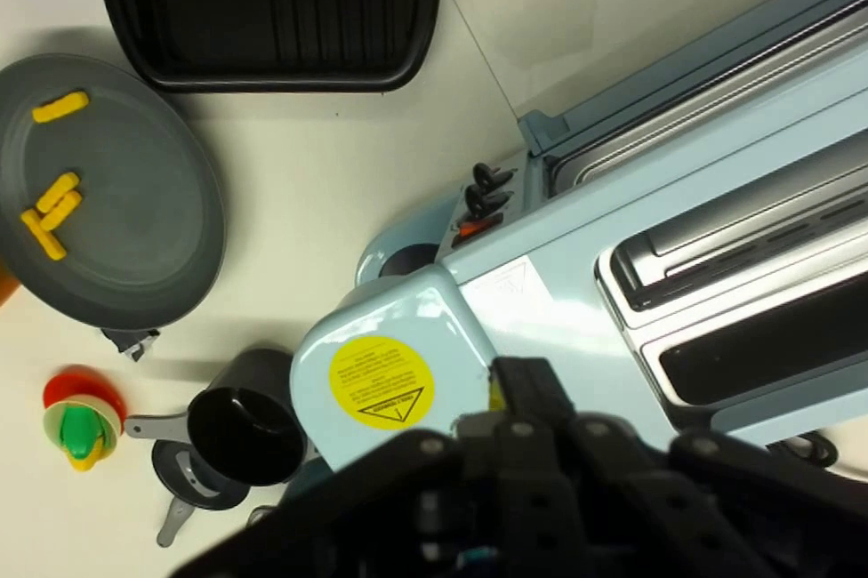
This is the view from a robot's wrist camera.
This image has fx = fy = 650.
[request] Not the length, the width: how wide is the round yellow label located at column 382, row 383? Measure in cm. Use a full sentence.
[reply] In reality, the round yellow label located at column 382, row 383 is 6.3 centimeters wide.
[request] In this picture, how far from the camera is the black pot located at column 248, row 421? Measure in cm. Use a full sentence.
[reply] From where the picture was taken, the black pot located at column 248, row 421 is about 67.2 centimeters away.
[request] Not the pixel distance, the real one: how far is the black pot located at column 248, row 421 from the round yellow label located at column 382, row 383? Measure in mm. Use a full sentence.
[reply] distance from the black pot located at column 248, row 421 to the round yellow label located at column 382, row 383 is roughly 326 millimeters
